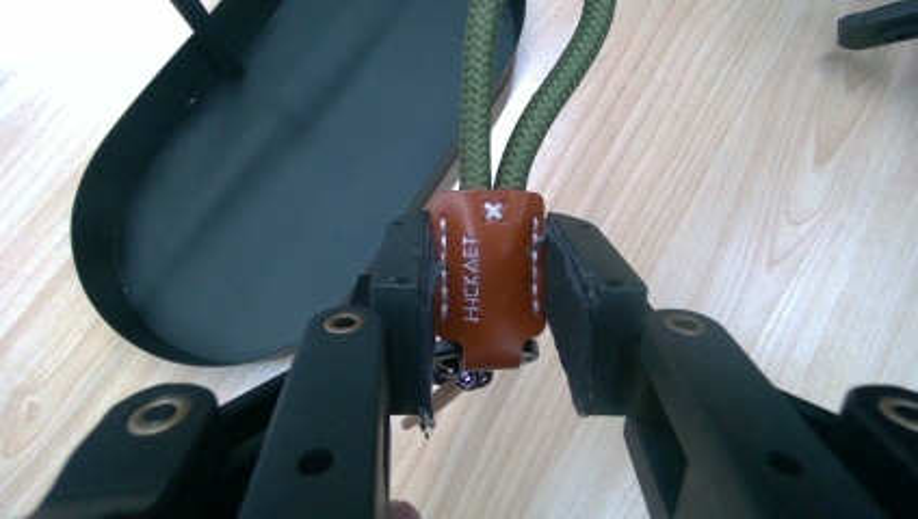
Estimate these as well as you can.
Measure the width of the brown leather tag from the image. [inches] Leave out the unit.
0.8
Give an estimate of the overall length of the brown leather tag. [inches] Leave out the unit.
1.4
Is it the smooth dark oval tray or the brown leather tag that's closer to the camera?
brown leather tag
